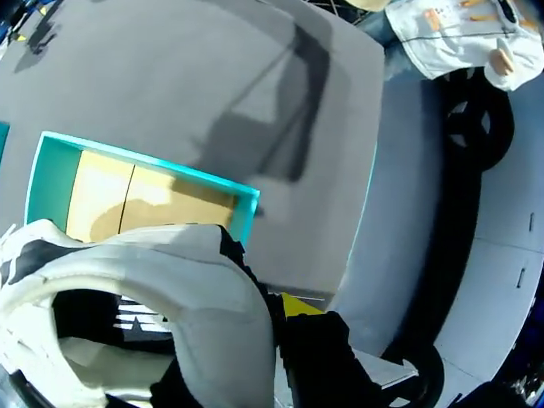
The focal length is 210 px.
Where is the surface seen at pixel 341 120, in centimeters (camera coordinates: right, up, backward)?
(16.0, 19.6, -44.7)

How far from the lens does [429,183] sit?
153.2cm

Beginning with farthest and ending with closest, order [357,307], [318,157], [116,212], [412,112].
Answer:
[412,112], [357,307], [318,157], [116,212]

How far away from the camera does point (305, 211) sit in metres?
0.428

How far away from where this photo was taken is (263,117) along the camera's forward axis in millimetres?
399

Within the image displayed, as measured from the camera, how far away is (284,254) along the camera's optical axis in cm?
41.9

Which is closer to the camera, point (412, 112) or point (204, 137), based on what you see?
point (204, 137)

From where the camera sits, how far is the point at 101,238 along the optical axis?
0.312 metres

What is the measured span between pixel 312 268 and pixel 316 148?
0.257m

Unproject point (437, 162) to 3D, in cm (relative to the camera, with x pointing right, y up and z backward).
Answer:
(161.0, 43.7, -157.7)

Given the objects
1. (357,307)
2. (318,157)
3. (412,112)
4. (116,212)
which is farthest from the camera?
(412,112)

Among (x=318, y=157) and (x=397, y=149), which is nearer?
(x=318, y=157)

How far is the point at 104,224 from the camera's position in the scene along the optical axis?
31.5 cm

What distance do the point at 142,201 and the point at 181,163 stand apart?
0.102m

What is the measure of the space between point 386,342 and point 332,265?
181.7 centimetres

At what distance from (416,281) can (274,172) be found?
6.217 feet

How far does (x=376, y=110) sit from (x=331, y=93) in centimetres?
14.3

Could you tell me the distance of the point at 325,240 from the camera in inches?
17.47

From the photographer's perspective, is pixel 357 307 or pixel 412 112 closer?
pixel 357 307

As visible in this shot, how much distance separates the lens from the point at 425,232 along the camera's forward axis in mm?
1528

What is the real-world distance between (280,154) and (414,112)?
1.834 meters

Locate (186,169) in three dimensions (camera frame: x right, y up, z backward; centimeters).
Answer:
(-10.1, 4.2, -23.4)

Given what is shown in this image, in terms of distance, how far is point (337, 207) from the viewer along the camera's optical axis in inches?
17.67
